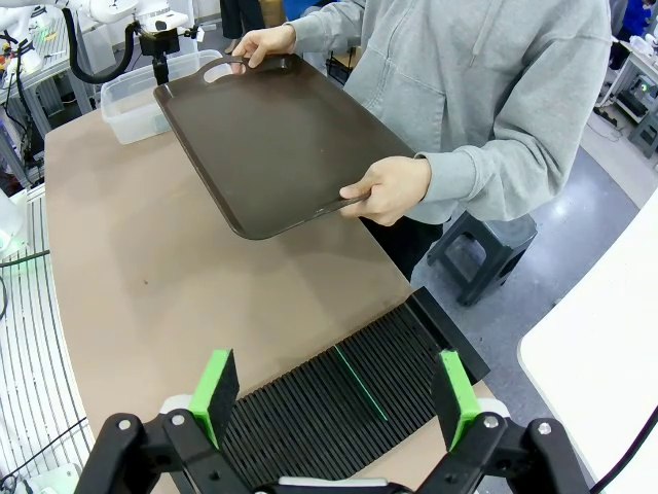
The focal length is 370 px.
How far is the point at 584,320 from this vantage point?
636 mm

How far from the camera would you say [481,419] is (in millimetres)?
91

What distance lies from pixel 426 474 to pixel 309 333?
28.9 centimetres

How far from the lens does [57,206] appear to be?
2.164ft

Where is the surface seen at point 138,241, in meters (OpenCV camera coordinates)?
(-0.362, -0.029, 0.637)

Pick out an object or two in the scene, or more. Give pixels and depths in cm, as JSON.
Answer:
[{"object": "rack", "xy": [309, 413], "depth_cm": 49.8}, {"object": "tray", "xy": [279, 135], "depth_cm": 55.5}]

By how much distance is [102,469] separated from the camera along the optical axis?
6.9cm

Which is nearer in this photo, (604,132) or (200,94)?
(200,94)

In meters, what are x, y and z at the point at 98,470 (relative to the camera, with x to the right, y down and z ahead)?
(-0.058, 0.054, 0.068)

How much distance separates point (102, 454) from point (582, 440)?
733mm

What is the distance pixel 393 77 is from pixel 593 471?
80.3cm

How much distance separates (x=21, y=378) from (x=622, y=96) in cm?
465.9

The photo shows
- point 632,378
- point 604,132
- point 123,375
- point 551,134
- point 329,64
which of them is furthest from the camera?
point 604,132

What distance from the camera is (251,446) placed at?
463 millimetres

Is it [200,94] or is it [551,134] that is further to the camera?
[200,94]

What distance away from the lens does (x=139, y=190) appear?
2.295 ft

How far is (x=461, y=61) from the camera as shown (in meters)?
0.483

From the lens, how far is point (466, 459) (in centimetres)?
7.6
